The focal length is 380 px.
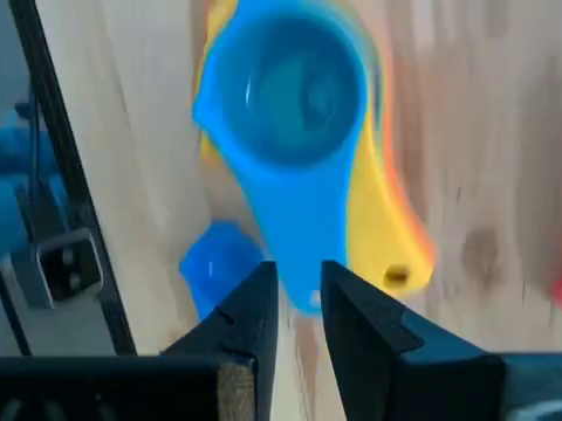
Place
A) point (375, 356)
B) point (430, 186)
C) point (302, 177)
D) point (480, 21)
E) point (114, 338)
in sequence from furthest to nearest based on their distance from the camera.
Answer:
point (114, 338), point (430, 186), point (480, 21), point (302, 177), point (375, 356)

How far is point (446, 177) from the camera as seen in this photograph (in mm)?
199

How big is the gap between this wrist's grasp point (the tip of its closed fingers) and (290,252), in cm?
5.7

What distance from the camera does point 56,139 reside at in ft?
0.876

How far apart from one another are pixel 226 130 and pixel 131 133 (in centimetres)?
12.3

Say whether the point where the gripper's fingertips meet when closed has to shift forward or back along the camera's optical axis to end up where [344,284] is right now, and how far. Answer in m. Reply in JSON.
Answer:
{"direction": "back", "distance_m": 0.021}

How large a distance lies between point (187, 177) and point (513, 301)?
20.1 centimetres

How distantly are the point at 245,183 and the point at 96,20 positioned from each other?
0.551 ft

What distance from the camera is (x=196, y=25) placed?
0.217 m

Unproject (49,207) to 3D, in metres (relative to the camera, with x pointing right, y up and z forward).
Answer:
(-0.157, 0.002, 0.251)

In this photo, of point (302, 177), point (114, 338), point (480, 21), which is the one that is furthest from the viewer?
point (114, 338)

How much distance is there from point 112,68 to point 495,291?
10.39 inches

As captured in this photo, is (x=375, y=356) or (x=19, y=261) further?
(x=19, y=261)

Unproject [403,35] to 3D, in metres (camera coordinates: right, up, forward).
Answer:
(0.060, 0.085, 0.187)

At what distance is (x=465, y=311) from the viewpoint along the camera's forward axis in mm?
214

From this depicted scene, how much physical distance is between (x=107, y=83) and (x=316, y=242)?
0.597 ft

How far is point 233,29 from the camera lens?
0.146 metres

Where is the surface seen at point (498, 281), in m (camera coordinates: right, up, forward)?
(0.115, -0.038, 0.205)

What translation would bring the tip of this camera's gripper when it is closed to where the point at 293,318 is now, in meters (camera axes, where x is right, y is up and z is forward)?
(0.001, -0.052, 0.139)

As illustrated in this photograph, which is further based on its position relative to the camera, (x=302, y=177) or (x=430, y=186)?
(x=430, y=186)

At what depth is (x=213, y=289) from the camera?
243mm

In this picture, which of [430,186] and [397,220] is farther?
[430,186]

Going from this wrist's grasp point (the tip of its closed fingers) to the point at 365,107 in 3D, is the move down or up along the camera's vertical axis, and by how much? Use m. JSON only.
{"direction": "up", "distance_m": 0.057}

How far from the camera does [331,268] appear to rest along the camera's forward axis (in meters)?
0.100

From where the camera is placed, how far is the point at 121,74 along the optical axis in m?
0.240

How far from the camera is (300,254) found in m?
0.165
